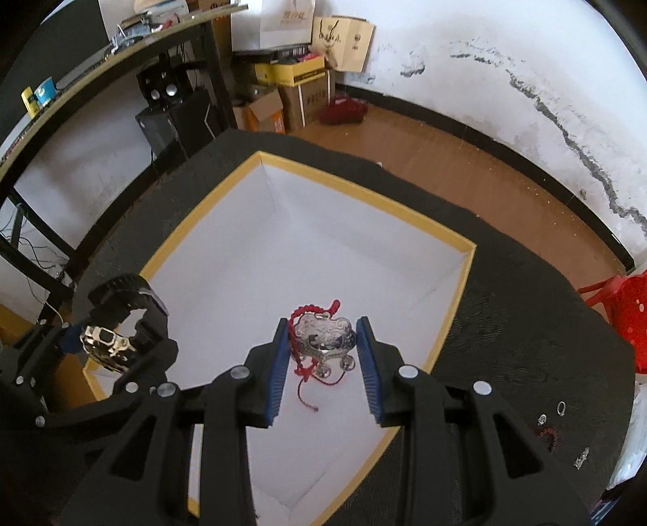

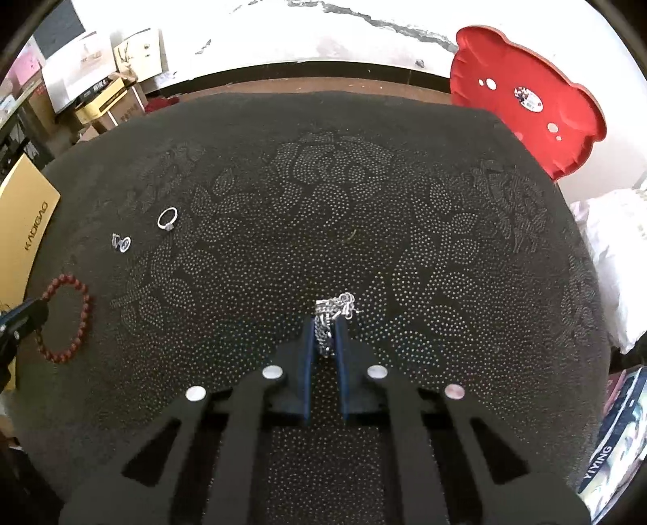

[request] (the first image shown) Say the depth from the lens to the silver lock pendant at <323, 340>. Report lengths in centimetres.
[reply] 11.6 centimeters
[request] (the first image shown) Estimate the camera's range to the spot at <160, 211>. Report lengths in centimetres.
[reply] 36.6 centimeters
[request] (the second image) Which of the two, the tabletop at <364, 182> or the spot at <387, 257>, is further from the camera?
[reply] the tabletop at <364, 182>
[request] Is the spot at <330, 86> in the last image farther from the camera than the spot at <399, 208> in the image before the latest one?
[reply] yes
